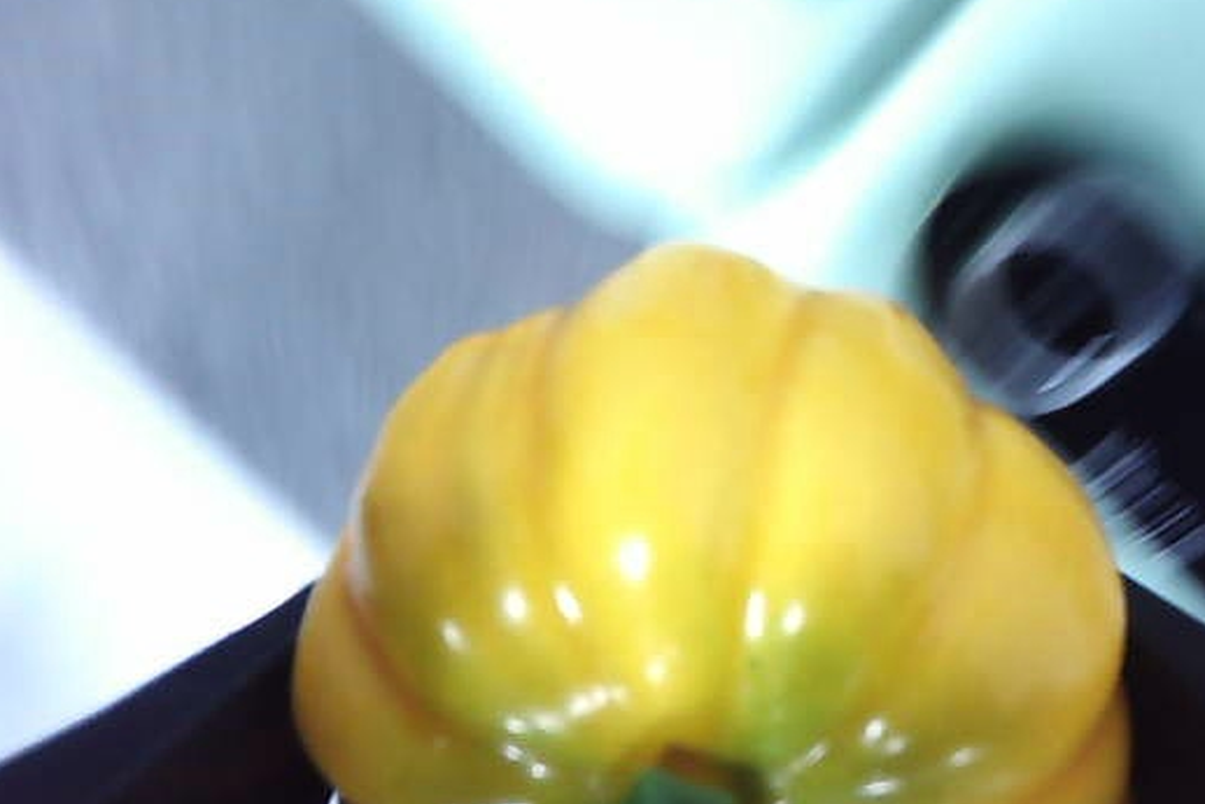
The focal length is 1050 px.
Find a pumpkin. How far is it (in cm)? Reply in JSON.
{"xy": [719, 597], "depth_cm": 7.6}
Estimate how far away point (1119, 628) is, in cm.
9.1
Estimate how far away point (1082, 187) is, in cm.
18.4
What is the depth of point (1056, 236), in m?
0.182
